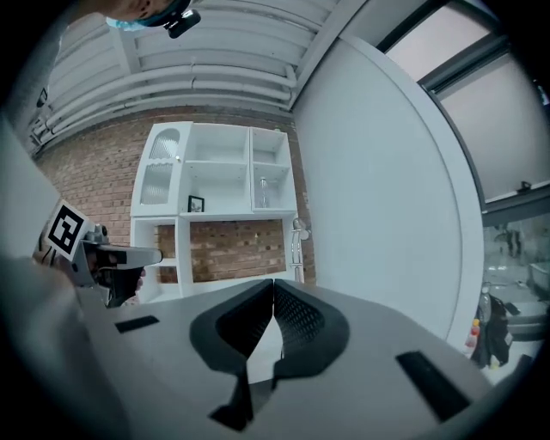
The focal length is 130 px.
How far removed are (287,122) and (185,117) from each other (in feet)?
3.68

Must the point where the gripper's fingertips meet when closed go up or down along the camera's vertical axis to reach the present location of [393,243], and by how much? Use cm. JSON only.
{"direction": "down", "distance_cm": 7.1}

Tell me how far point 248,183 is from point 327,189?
24.28 inches

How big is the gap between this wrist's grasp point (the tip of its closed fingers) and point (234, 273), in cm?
92.6

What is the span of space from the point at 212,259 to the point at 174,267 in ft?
0.97

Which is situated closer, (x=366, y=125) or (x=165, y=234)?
(x=366, y=125)

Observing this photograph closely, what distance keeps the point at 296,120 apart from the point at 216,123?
2.976ft

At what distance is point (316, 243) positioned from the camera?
1125 mm

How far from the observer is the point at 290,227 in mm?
892

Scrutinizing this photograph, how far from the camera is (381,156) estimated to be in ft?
1.80

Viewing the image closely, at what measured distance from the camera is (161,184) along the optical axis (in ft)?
2.30

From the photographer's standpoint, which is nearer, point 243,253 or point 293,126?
point 243,253

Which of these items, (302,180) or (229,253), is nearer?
(229,253)

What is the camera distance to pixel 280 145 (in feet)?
3.16

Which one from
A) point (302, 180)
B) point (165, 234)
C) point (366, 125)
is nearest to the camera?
point (366, 125)

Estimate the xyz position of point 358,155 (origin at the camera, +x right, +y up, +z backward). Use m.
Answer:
(0.515, 0.394, -0.682)

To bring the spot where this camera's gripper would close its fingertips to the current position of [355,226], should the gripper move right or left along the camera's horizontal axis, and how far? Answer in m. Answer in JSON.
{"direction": "right", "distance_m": 0.511}

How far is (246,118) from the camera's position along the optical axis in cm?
115.8

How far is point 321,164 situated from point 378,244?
2.463 feet

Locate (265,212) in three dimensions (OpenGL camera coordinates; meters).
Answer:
(-0.059, 0.038, -0.760)

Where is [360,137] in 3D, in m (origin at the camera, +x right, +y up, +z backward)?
(0.525, 0.505, -0.645)

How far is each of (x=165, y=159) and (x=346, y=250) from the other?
1286mm

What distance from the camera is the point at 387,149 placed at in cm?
50.8

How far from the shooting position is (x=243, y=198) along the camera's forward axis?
94.9 cm

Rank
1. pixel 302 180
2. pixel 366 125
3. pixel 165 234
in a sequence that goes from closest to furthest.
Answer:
pixel 366 125, pixel 165 234, pixel 302 180

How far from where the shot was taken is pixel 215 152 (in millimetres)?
925

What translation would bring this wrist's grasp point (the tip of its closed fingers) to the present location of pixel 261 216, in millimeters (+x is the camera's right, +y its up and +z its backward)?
(-91, 67, -768)
